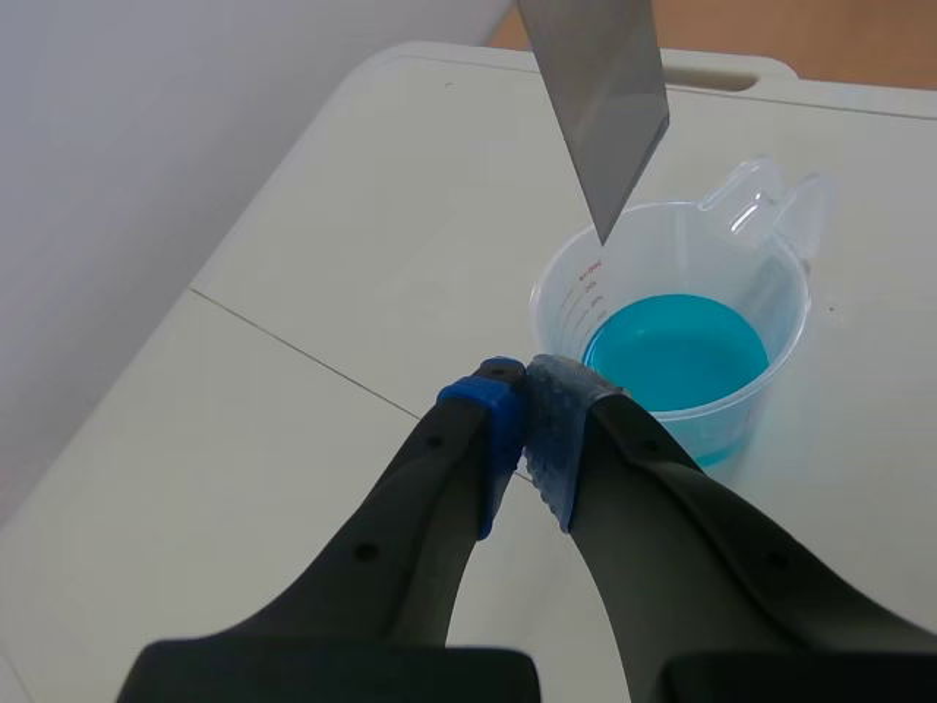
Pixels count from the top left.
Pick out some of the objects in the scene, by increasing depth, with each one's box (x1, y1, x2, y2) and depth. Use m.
clear plastic measuring cup: [531, 158, 830, 467], 0.222 m
blue liquid: [583, 294, 769, 412], 0.265 m

